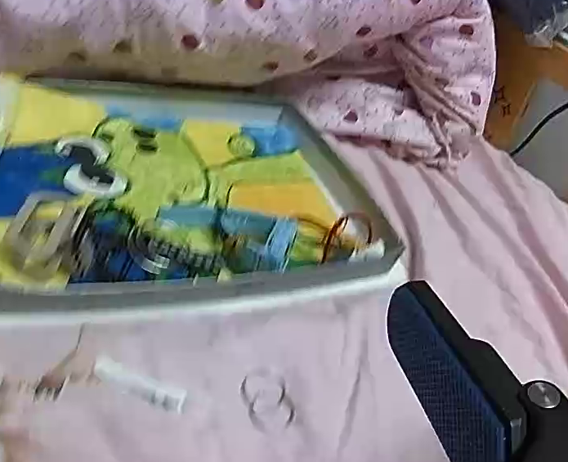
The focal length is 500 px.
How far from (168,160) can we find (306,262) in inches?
6.42

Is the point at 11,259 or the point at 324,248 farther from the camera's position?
the point at 324,248

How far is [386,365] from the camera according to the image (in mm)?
369

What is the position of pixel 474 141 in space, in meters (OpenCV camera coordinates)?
(0.261, -0.109, 0.637)

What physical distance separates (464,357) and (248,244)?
294 millimetres

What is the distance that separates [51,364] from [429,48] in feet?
1.760

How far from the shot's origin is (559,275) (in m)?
0.502

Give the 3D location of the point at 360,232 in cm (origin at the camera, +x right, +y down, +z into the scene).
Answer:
(7.4, 0.3, 48.6)

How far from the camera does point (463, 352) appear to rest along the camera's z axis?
9.0cm

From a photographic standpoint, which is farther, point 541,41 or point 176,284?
point 541,41

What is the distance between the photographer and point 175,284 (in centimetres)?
31.8

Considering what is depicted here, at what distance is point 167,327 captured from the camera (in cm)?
32.4

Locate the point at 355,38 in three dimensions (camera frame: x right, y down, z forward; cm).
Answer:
(8.4, -20.3, 51.6)

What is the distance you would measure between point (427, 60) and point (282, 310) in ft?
1.262

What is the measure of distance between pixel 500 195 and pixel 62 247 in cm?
52.8

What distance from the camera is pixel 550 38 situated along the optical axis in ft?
1.949

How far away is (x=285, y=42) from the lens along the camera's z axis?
474 millimetres

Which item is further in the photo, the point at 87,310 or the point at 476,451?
the point at 87,310

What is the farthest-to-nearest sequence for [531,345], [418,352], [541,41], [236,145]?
[541,41] > [236,145] > [531,345] > [418,352]

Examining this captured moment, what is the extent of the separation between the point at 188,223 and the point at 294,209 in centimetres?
11.9

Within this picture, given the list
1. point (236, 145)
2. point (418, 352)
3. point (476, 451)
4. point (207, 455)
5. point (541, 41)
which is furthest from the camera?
point (541, 41)

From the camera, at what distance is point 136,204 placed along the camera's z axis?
1.318 feet

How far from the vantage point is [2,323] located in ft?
0.896
